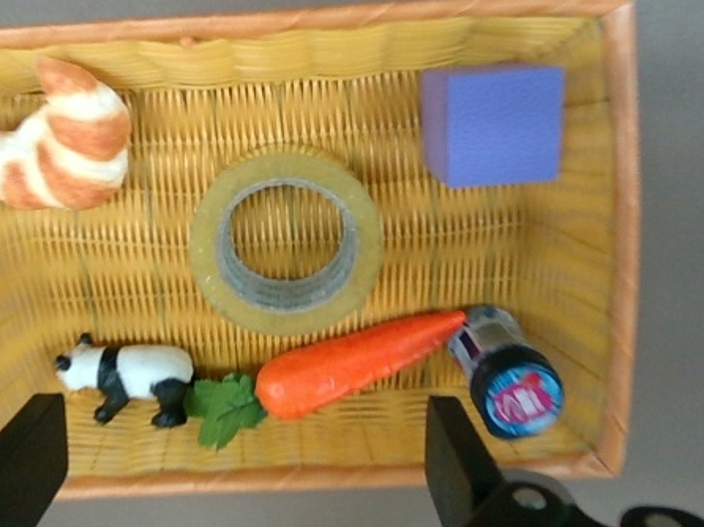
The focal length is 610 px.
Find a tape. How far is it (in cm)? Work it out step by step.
Location: (253, 300)
Edge pixels: (192, 236), (382, 247)
Apparent size = sqrt((382 - 192)^2 + (247 - 236)^2) = 190 px
True size ≈ 11.1 cm
Distance from the camera = focal length * true size / apparent size = 610 * 11.1 / 190 = 35.6 cm
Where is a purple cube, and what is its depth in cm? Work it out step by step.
Location: (491, 119)
Edge pixels: (492, 65), (492, 185)
Apparent size = 185 - 65 = 120 px
True size ≈ 6.4 cm
Distance from the camera = focal length * true size / apparent size = 610 * 6.4 / 120 = 32.5 cm
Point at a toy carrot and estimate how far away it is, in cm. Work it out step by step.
Location: (305, 379)
Edge pixels: (260, 400), (450, 311)
Apparent size = sqrt((450 - 260)^2 + (400 - 311)^2) = 210 px
True size ≈ 13.6 cm
Distance from the camera = focal length * true size / apparent size = 610 * 13.6 / 210 = 39.5 cm
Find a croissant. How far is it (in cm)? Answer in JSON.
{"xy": [63, 158], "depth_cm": 34.2}
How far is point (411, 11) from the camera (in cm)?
31.7
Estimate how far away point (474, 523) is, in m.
0.098
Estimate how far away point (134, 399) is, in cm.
41.1
